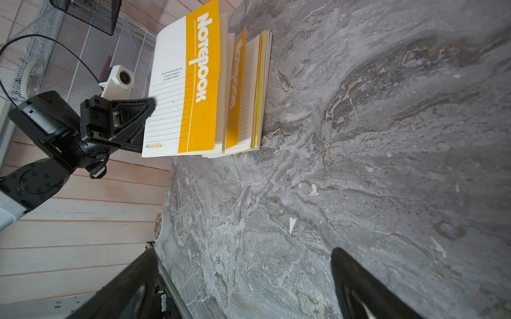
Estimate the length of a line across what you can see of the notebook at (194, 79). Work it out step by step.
True size ≈ 19.6 cm
Edges: (150, 75), (266, 88)
Size in pixels = √((266 - 150)² + (88 - 75)²) = 117 px
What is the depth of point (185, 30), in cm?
27.7
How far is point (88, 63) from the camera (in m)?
0.538
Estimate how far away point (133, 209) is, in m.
0.663
